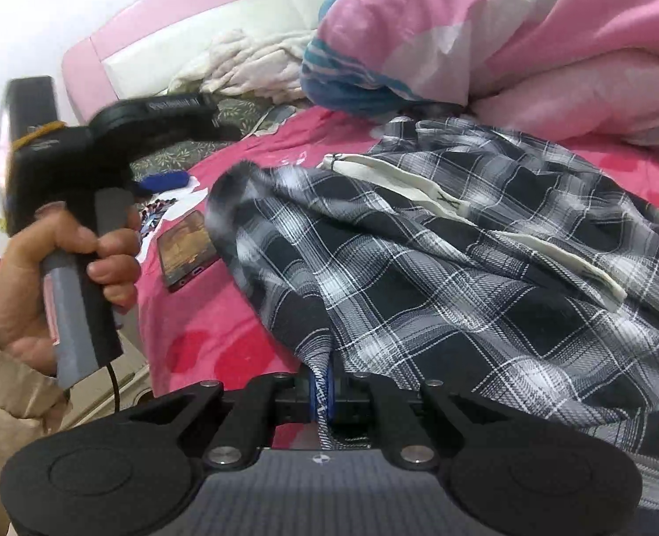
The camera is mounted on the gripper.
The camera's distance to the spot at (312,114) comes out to 0.687 m.
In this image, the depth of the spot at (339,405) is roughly 0.090 m.
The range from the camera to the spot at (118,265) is 0.162 m.
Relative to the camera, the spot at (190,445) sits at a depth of 0.066 m.
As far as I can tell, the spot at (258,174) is 0.283 m from the camera.
